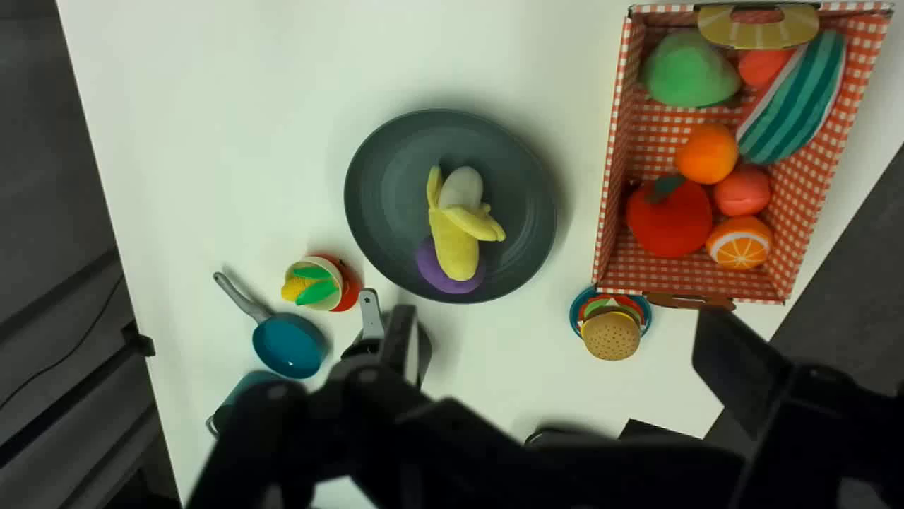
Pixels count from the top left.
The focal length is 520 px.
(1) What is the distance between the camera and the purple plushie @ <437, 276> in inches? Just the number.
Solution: 24.1
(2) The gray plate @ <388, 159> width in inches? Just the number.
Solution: 10.2
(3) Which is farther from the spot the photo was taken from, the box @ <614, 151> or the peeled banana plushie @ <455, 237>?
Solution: peeled banana plushie
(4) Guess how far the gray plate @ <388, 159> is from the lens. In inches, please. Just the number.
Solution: 24.2
